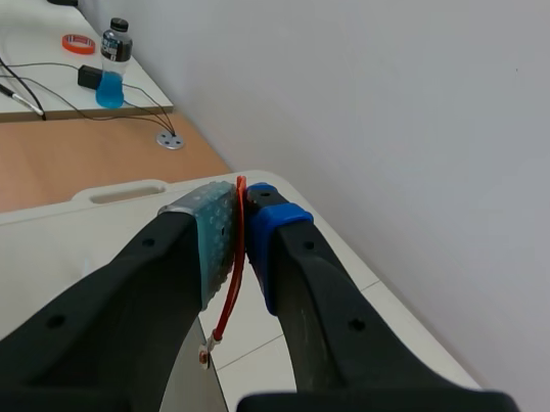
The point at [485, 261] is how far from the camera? 61.1 cm
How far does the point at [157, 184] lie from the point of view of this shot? 58.7 cm
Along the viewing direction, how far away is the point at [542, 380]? 58.6 cm
